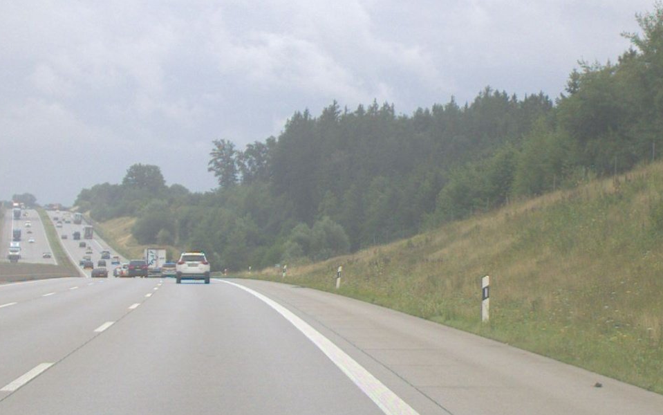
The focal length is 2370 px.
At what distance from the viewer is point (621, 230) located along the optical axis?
256 feet

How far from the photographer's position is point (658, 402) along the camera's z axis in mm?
23709

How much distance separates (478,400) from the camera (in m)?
23.6

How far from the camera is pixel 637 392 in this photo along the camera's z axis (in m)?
25.0
